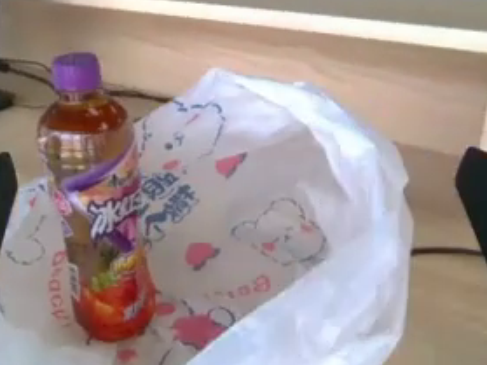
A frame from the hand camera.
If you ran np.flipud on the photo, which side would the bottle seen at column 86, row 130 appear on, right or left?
left

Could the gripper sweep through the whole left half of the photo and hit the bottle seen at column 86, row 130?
yes

